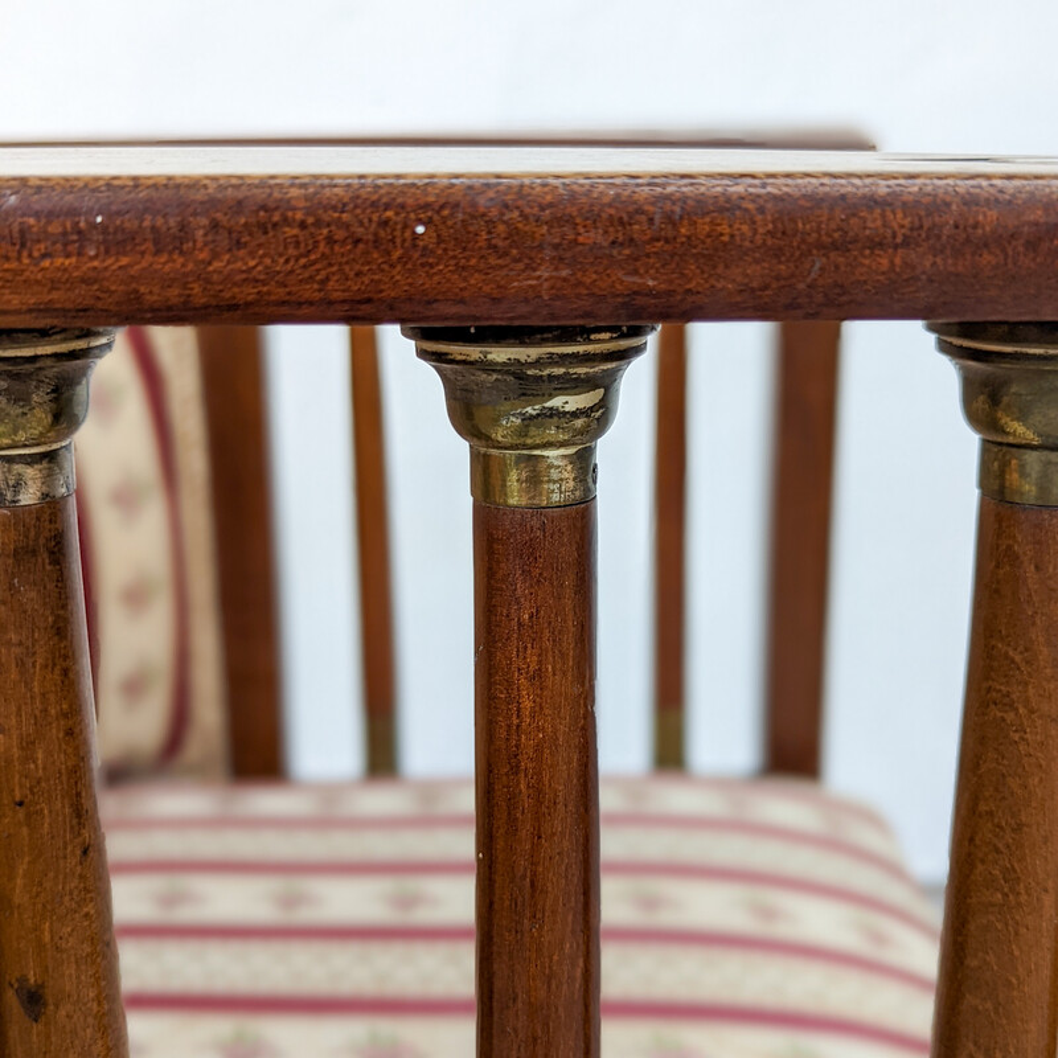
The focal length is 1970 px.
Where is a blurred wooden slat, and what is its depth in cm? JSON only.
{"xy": [802, 545], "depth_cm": 97.0}
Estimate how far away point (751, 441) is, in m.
1.153
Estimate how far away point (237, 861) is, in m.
0.860
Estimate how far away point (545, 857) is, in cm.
56.0
